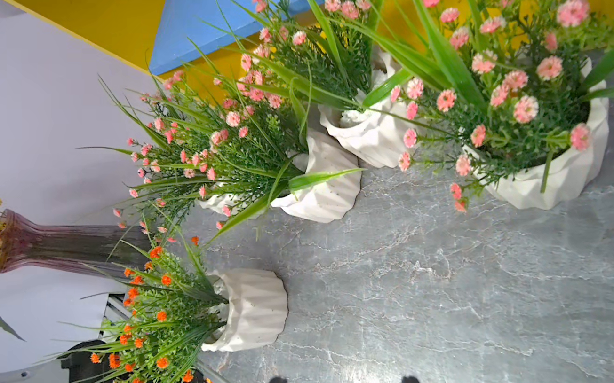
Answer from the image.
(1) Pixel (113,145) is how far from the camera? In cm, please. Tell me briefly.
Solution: Around 75.3 centimetres.
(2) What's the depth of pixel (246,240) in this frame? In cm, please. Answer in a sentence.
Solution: The camera is 47.2 centimetres from pixel (246,240).
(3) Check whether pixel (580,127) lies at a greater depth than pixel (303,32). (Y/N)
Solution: N
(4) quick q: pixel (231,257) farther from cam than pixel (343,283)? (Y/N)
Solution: Y
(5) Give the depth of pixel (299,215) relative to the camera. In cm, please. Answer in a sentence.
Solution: It's roughly 34.3 centimetres from the lens.
